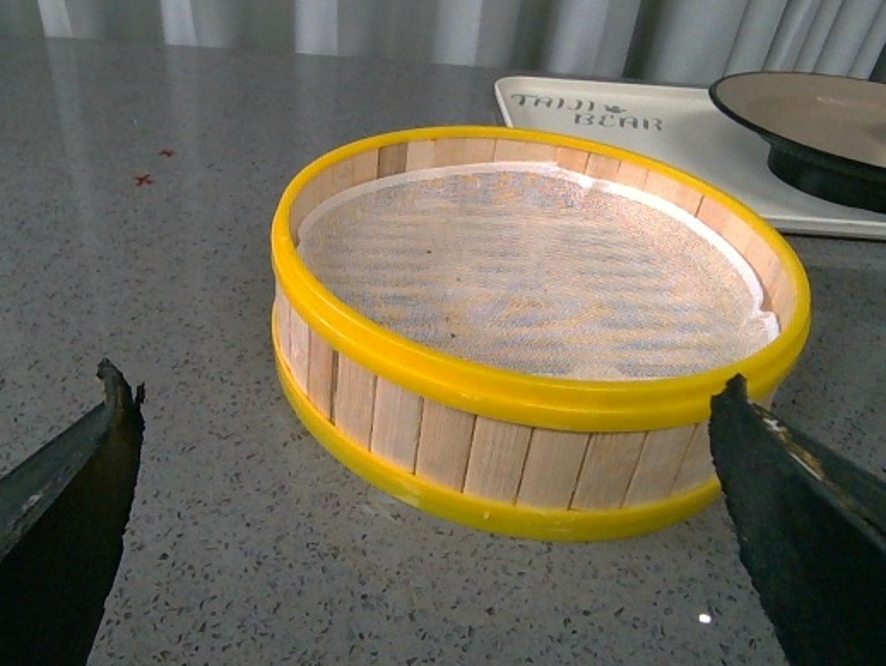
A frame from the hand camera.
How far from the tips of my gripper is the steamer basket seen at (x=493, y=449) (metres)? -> The gap from the gripper tips to the steamer basket is around 0.13 meters.
